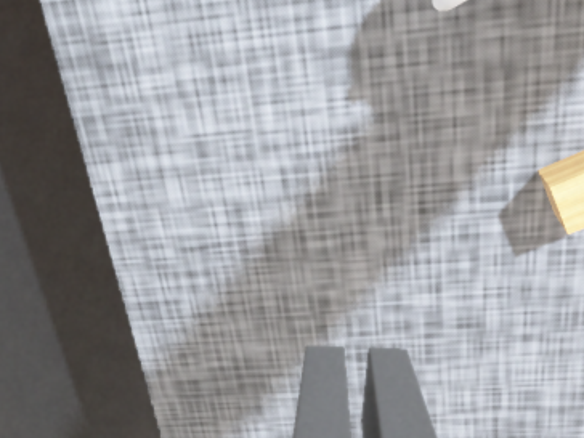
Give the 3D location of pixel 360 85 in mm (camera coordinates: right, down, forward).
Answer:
(45, -86, 434)

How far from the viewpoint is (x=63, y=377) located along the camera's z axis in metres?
0.83

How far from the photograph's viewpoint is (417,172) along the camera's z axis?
17.76 inches

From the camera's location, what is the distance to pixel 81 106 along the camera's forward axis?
0.46 meters

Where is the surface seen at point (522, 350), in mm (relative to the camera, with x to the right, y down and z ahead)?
(179, 102, 494)

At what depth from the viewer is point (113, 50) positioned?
0.45 m

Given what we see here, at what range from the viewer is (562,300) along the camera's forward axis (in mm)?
475

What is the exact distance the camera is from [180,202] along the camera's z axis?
48.1 cm

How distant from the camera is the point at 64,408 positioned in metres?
0.83

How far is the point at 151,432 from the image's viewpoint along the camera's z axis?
1094mm

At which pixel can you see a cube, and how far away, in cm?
(581, 190), 40.6 cm
